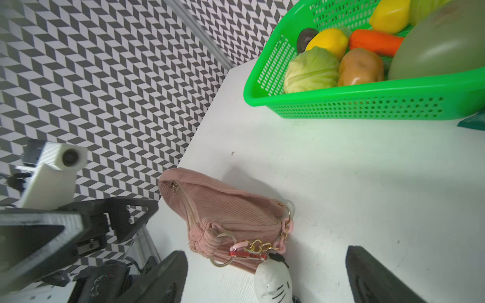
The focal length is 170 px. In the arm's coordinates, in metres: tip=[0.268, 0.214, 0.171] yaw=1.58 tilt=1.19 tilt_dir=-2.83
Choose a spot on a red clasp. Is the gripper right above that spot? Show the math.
Red clasp: at (245, 255)
Spot straight below the gripper: (337, 272)
Gap right in the picture ≈ -0.091 m
Gap up in the picture ≈ 0.017 m
Picture right, in the arm's axes = (cos(yaw), sin(yaw)) = (cos(1.58), sin(1.58)) = (-0.009, 1.000)
Picture up, in the arm's axes = (-sin(yaw), cos(yaw)) = (-1.000, -0.009)
Move = gap right · picture right + gap up · picture up = -0.091 · (-0.009, 1.000) + 0.017 · (-1.000, -0.009) = (-0.016, -0.091) m
New position = tip + move = (0.268, 0.214) + (-0.016, -0.091) = (0.252, 0.123) m
Distance to move = √((-0.016)² + (-0.091)²) = 0.092 m
Lined up (within 0.02 m)? 0.092 ≥ 0.02, so no
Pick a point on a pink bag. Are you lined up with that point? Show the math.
Pink bag: at (223, 210)
Spot straight below the gripper: (337, 272)
Gap right in the picture ≈ -0.108 m
Gap up in the picture ≈ 0.066 m
Picture right, in the arm's axes = (cos(yaw), sin(yaw)) = (cos(1.58), sin(1.58)) = (-0.009, 1.000)
Picture up, in the arm's axes = (-sin(yaw), cos(yaw)) = (-1.000, -0.009)
Move = gap right · picture right + gap up · picture up = -0.108 · (-0.009, 1.000) + 0.066 · (-1.000, -0.009) = (-0.065, -0.109) m
New position = tip + move = (0.268, 0.214) + (-0.065, -0.109) = (0.203, 0.105) m
Distance to move = √((-0.065)² + (-0.109)²) = 0.127 m
Lined up (within 0.02 m)? 0.127 ≥ 0.02, so no
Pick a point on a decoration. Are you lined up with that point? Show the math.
Decoration: at (273, 283)
Spot straight below the gripper: (337, 272)
Gap right in the picture ≈ -0.062 m
Gap up in the picture ≈ -0.010 m
Picture right, in the arm's axes = (cos(yaw), sin(yaw)) = (cos(1.58), sin(1.58)) = (-0.009, 1.000)
Picture up, in the arm's axes = (-sin(yaw), cos(yaw)) = (-1.000, -0.009)
Move = gap right · picture right + gap up · picture up = -0.062 · (-0.009, 1.000) + (-0.010) · (-1.000, -0.009) = (0.011, -0.062) m
New position = tip + move = (0.268, 0.214) + (0.011, -0.062) = (0.279, 0.152) m
Distance to move = √(0.011² + (-0.062)²) = 0.063 m
Lined up (within 0.02 m)? 0.063 ≥ 0.02, so no
